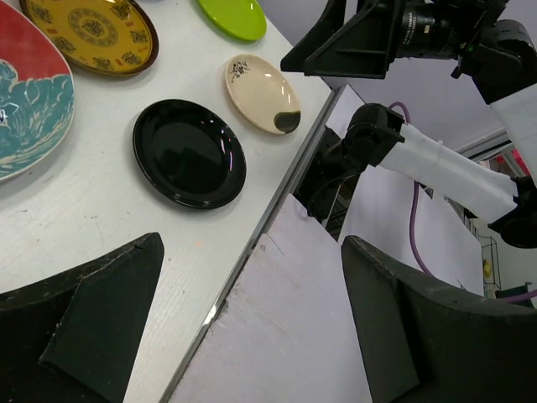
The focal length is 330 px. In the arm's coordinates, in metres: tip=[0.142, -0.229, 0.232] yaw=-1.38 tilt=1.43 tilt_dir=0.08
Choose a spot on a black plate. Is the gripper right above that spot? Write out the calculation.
Black plate: at (189, 154)
Where the gripper would land: (114, 314)
Offset right in the image ≈ 0.044 m
Offset up in the image ≈ 0.198 m
Image right, in the arm's axes = (cos(yaw), sin(yaw)) = (cos(-1.38), sin(-1.38)) = (0.190, -0.982)
Image up, in the arm's axes = (-sin(yaw), cos(yaw)) = (0.982, 0.190)
Move = offset right × image right + offset up × image up = 0.044 × (0.190, -0.982) + 0.198 × (0.982, 0.190) = (0.203, -0.006) m
Goal = tip + move = (0.142, -0.229) + (0.203, -0.006) = (0.345, -0.235) m
Length of the move = √(0.203² + (-0.006)²) = 0.203 m
Lined up (within 0.02 m)? 0.203 ≥ 0.02, so no
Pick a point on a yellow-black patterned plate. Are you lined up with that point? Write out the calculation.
Yellow-black patterned plate: at (106, 37)
Where the gripper would land: (114, 314)
Offset right in the image ≈ -0.085 m
Offset up in the image ≈ 0.319 m
Image right, in the arm's axes = (cos(yaw), sin(yaw)) = (cos(-1.38), sin(-1.38)) = (0.190, -0.982)
Image up, in the arm's axes = (-sin(yaw), cos(yaw)) = (0.982, 0.190)
Move = offset right × image right + offset up × image up = -0.085 × (0.190, -0.982) + 0.319 × (0.982, 0.190) = (0.297, 0.144) m
Goal = tip + move = (0.142, -0.229) + (0.297, 0.144) = (0.439, -0.085) m
Length of the move = √(0.297² + 0.144²) = 0.330 m
Lined up (within 0.02 m)? 0.330 ≥ 0.02, so no
